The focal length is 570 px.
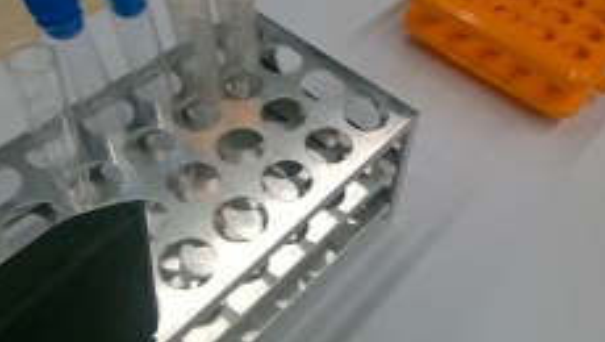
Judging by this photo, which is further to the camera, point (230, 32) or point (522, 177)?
point (522, 177)

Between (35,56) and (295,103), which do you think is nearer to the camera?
(35,56)

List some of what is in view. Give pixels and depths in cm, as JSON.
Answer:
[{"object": "metal rack", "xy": [269, 164], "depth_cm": 21.6}]

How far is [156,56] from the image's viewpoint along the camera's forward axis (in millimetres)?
235

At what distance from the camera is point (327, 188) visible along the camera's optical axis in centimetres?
21.0

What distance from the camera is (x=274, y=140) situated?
222 mm

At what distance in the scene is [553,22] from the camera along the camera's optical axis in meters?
0.32

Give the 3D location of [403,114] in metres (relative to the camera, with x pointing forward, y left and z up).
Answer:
(0.234, -0.043, 0.023)

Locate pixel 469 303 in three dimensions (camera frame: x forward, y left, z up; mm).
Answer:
(261, -79, -63)

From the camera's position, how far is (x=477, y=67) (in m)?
0.34

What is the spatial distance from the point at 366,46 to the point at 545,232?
0.544 ft

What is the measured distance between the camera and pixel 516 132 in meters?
0.33

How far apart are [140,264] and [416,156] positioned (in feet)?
0.81

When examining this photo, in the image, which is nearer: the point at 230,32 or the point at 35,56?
the point at 35,56

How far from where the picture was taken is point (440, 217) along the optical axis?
29.1 cm

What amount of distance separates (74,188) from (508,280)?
0.20 metres

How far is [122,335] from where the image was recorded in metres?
0.08

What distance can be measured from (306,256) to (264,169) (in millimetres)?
41
